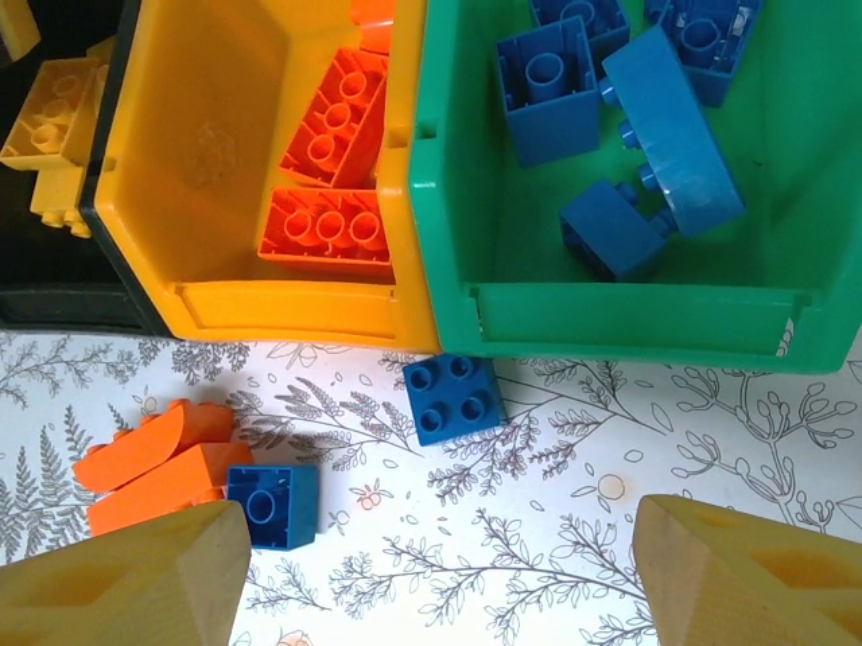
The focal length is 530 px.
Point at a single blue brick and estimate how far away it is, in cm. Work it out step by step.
Pixel: (454, 397)
Edge pixels: (411, 406), (495, 384)
Size in the image = √((495 - 411)² + (406 - 384)²) = 87 px
Real size ≈ 3.3 cm
Depth = focal length · real size / size in the image = 530 · 3.3 / 87 = 20.1 cm
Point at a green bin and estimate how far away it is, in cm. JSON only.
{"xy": [606, 323], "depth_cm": 16.3}
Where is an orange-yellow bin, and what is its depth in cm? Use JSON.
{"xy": [204, 150], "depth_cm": 22.4}
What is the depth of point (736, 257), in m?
0.189
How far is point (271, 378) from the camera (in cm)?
24.4
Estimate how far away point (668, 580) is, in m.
0.082
